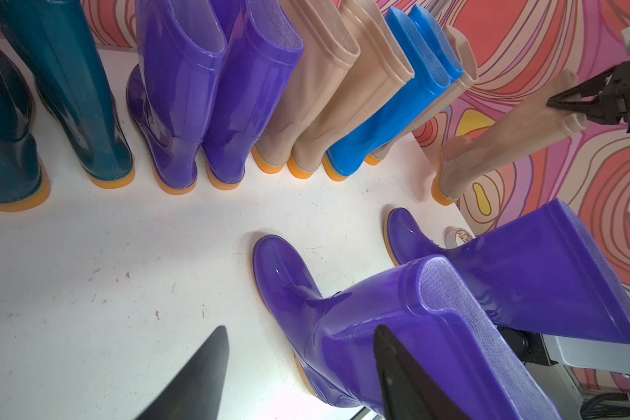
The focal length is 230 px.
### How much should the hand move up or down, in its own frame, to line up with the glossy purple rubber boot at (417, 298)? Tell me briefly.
Shift 1.2in down.

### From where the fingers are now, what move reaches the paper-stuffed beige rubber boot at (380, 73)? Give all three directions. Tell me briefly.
Head 4.1in to the right, 3.7in up and 11.3in forward.

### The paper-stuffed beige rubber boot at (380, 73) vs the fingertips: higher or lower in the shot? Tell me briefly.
The paper-stuffed beige rubber boot at (380, 73) is higher in the shot.

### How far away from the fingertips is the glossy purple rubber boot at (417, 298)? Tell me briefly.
My estimate: 3.8in.

